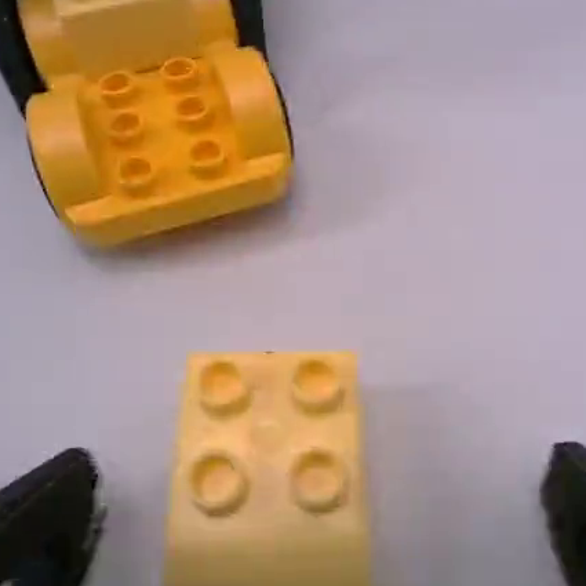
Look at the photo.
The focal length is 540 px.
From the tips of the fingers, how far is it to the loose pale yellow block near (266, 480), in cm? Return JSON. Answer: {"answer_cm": 1.7}
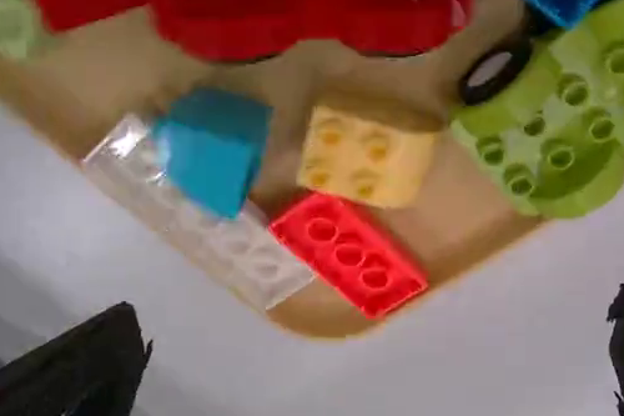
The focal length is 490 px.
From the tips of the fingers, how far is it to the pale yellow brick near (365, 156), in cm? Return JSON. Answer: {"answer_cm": 8.5}
